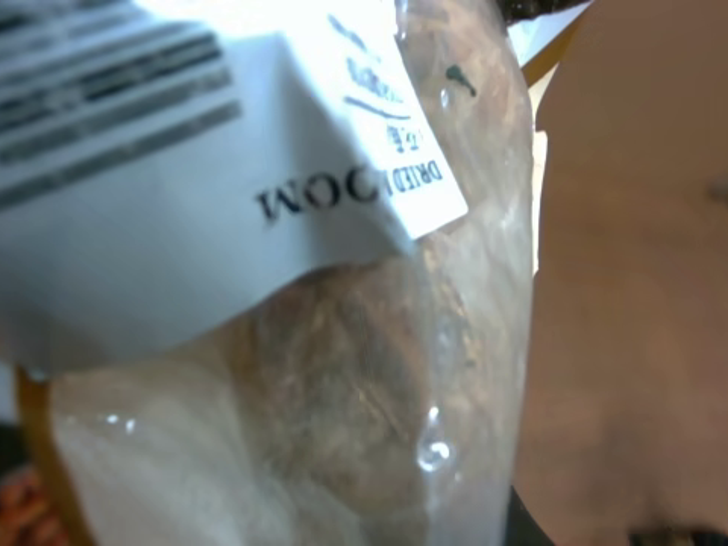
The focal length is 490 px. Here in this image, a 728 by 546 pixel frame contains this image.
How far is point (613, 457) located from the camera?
2.026ft

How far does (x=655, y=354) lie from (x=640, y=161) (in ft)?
1.088

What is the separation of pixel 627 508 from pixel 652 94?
0.556m

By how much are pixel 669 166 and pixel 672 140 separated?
0.079m

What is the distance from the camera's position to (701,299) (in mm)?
839

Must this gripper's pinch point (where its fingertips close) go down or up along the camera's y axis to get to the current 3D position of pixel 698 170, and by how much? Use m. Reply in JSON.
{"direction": "up", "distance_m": 0.219}

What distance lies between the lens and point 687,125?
0.766 meters

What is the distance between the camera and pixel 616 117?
2.405 ft

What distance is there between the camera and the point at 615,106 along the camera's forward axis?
70.9 cm

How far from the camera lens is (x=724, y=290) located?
0.878 m

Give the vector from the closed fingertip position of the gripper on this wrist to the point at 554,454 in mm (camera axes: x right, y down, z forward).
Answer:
(228, 182, 490)

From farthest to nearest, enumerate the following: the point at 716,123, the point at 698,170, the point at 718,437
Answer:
1. the point at 698,170
2. the point at 716,123
3. the point at 718,437

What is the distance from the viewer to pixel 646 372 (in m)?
0.709

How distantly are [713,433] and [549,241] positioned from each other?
359 mm

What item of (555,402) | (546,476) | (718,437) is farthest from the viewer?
(718,437)

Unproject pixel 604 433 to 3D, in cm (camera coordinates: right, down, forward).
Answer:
(30.8, 20.5, 62.9)

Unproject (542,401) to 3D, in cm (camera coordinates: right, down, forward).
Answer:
(22.1, 15.9, 61.2)

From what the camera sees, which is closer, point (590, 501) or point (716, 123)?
point (590, 501)

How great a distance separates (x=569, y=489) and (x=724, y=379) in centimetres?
39.0

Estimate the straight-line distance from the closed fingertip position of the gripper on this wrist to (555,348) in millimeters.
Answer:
624

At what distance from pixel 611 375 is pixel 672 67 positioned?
1.383 feet

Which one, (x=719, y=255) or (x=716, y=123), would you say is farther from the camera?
(x=719, y=255)

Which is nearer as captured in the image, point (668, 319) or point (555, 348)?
point (555, 348)

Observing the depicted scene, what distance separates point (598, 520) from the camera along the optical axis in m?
0.569

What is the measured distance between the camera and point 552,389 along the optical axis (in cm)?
62.7

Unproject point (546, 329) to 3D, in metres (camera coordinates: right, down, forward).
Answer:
(0.247, 0.077, 0.667)
